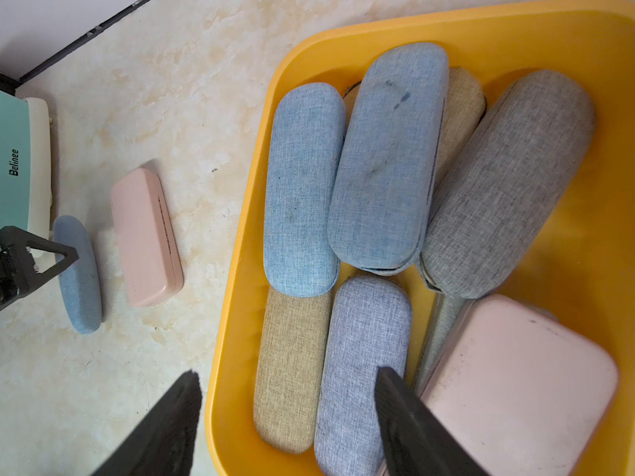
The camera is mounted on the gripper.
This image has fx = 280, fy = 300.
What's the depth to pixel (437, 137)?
Somewhere near 19.4 cm.
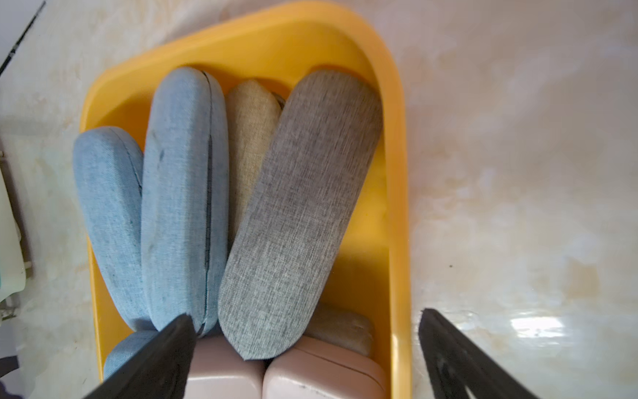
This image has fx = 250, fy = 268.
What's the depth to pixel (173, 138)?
Somewhere near 13.3 cm.
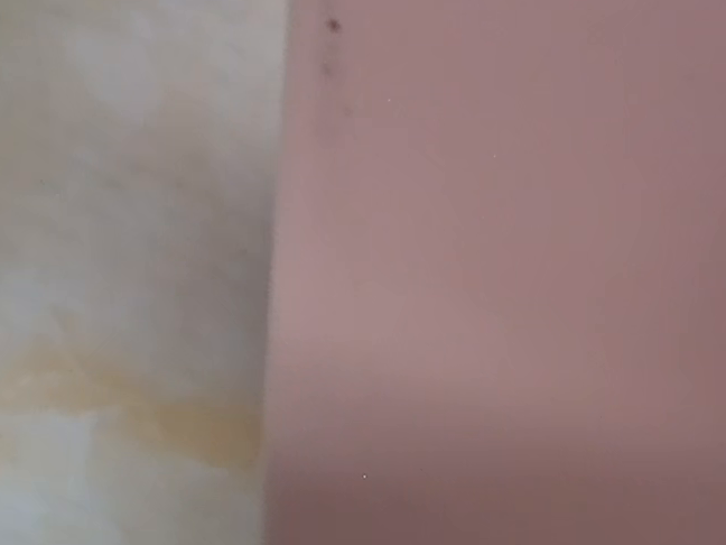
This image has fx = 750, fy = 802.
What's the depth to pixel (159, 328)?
Somewhere near 11.2 cm.
